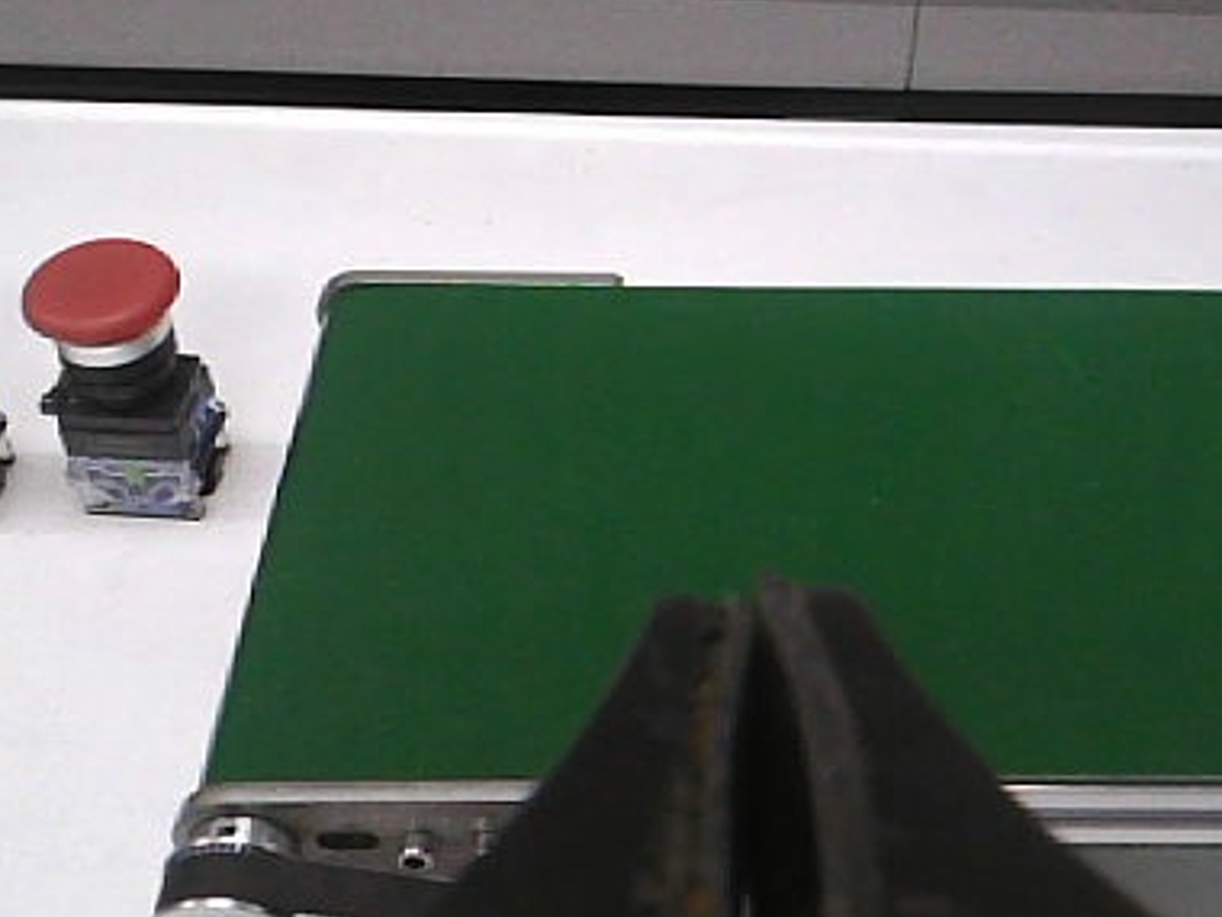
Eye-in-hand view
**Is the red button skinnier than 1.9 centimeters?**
no

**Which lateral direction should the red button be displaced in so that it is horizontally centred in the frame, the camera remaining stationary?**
right

